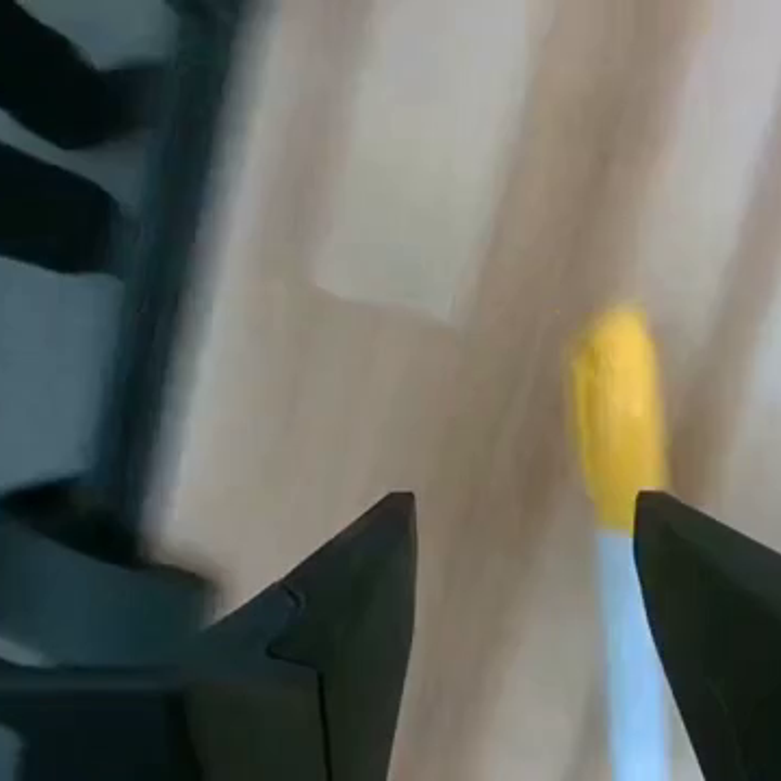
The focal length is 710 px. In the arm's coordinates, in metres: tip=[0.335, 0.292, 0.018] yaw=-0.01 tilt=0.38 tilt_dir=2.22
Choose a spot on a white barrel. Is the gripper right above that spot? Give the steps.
White barrel: at (634, 649)
Spot straight below the gripper: (543, 484)
Offset right in the picture ≈ 0.017 m
Offset up in the picture ≈ -0.030 m
Picture right, in the arm's axes = (cos(yaw), sin(yaw)) = (cos(-0.01), sin(-0.01)) = (1.000, -0.010)
Picture up, in the arm's axes = (-sin(yaw), cos(yaw)) = (0.010, 1.000)
Move = offset right × picture right + offset up × picture up = 0.017 × (1.000, -0.010) + (-0.030) × (0.010, 1.000) = (0.017, -0.030) m
Target = tip + move = (0.335, 0.292) + (0.017, -0.030) = (0.352, 0.262) m
Distance to move = √(0.017² + (-0.030)²) = 0.034 m
Lined up (within 0.02 m)? 0.034 ≥ 0.02, so no
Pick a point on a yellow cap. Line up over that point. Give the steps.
Yellow cap: at (615, 413)
Spot straight below the gripper: (543, 484)
Offset right in the picture ≈ 0.013 m
Offset up in the picture ≈ 0.014 m
Picture right, in the arm's axes = (cos(yaw), sin(yaw)) = (cos(-0.01), sin(-0.01)) = (1.000, -0.010)
Picture up, in the arm's axes = (-sin(yaw), cos(yaw)) = (0.010, 1.000)
Move = offset right × picture right + offset up × picture up = 0.013 × (1.000, -0.010) + 0.014 × (0.010, 1.000) = (0.013, 0.014) m
Target = tip + move = (0.335, 0.292) + (0.013, 0.014) = (0.348, 0.306) m
Distance to move = √(0.013² + 0.014²) = 0.019 m
Lined up before the move (within 0.02 m)? 0.019 < 0.02, so yes
